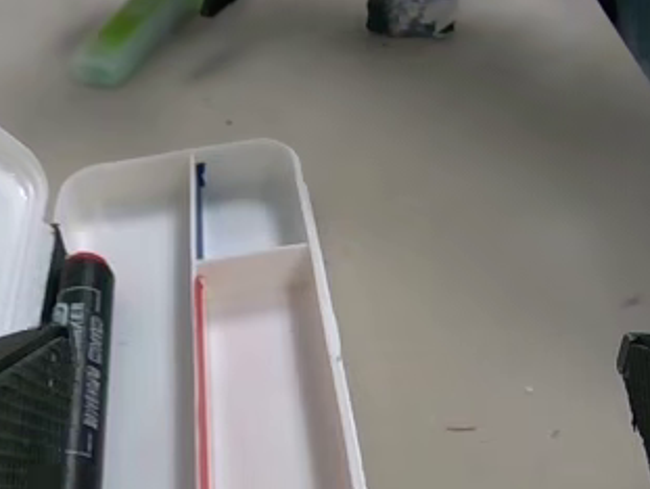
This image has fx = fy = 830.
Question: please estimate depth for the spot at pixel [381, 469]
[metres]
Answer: Estimated at 0.197 m.

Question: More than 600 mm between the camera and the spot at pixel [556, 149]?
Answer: No.

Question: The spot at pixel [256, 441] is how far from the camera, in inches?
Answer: About 8.1 in.

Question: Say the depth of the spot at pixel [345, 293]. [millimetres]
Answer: It's 243 mm away.

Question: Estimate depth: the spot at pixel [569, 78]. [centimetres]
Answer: Looks like 31.8 cm.

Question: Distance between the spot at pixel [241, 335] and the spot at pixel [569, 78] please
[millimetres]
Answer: It's about 169 mm.

